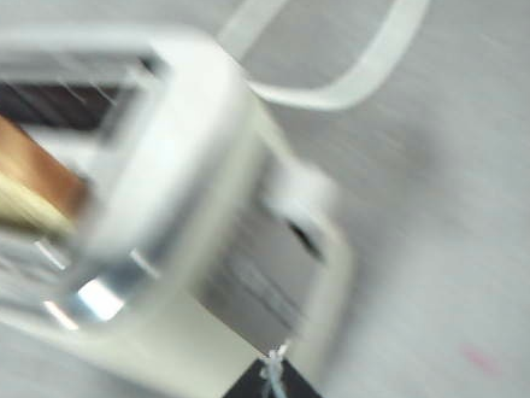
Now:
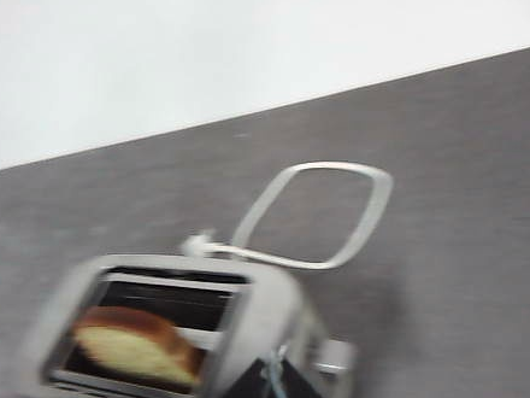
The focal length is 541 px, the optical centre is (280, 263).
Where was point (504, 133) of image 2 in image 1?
out of view
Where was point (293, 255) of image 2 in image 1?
[292, 86]
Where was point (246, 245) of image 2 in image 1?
hidden
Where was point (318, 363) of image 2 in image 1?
[276, 203]
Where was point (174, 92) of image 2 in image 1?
out of view
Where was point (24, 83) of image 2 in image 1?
out of view
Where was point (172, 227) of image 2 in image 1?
hidden
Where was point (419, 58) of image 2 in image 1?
out of view
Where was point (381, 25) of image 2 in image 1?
out of view
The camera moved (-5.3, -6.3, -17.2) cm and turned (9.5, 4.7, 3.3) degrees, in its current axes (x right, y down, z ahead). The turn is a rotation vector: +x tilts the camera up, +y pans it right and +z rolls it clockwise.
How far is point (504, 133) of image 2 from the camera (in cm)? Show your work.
Match in image 1: out of view, so can't triangulate
Depth by eye ~ 66.6 cm
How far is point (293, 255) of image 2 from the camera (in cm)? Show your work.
Match in image 1: (292, 86)
Lens distortion: small
Without the rotation = (292, 86) rotated by (-9.5, -4.7, -3.3) degrees = (241, 182)
Disparity in y = 182 - 255 = -73 px
Pixels from centre = 182 - 263 = -81 px
Depth = (focal length * move down - pixels from centre * move ahead) / disparity = (541 * (-6.3) - (-81) * (-17.2)) / (-73) = (-3408.3 - 1393.2) / (-73) = -4801.5 / (-73) = 65.8 cm
